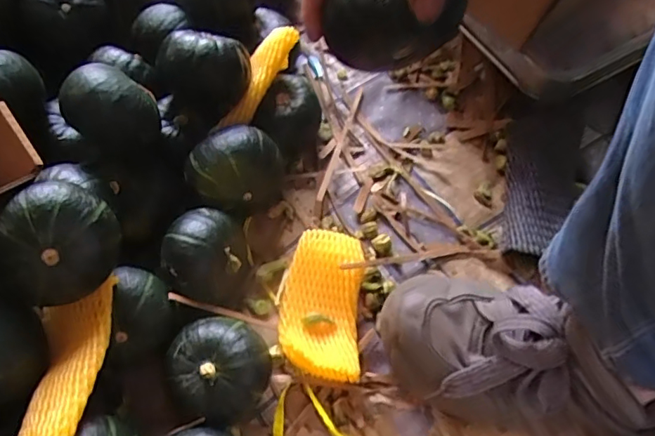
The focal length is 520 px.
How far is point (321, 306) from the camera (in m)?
0.462
